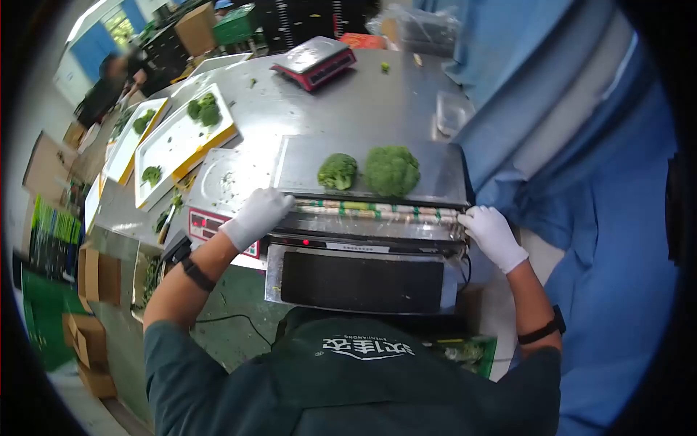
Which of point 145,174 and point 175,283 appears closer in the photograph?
point 175,283

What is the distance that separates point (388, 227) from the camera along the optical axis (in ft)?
1.562

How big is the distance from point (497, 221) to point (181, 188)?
1064mm

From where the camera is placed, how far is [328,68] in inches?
32.12

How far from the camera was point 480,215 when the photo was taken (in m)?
0.394

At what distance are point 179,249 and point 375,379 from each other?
0.368 metres

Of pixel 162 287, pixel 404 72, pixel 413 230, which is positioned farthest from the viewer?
pixel 404 72

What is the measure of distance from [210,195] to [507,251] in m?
0.785

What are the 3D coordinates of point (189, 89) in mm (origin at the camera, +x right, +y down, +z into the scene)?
(-1017, -791, 1034)

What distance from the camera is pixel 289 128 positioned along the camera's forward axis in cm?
80.1

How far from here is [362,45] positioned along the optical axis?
1183mm

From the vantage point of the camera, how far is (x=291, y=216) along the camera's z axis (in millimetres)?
521

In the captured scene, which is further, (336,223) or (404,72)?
(404,72)

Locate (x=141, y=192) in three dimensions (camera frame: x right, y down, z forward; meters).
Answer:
(-0.923, -0.083, 0.697)

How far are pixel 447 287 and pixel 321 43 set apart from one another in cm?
106.3

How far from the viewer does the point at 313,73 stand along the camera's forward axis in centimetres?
79.3

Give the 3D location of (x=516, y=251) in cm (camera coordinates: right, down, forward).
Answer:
(33.8, 8.0, 33.9)

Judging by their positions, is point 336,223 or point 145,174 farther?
point 145,174

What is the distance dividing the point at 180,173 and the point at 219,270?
66.0 cm

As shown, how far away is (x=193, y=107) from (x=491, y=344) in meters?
1.659

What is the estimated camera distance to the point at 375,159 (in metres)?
0.435

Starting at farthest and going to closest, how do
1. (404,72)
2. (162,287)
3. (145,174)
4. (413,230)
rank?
(404,72)
(145,174)
(413,230)
(162,287)

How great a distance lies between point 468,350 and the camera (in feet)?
2.136
